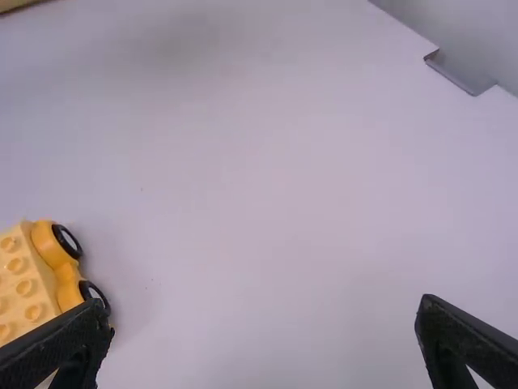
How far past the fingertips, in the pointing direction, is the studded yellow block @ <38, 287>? 6.4 centimetres
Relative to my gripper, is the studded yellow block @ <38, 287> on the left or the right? left
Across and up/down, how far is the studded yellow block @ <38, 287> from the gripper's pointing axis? 12.4 centimetres to the left / 4.8 centimetres down
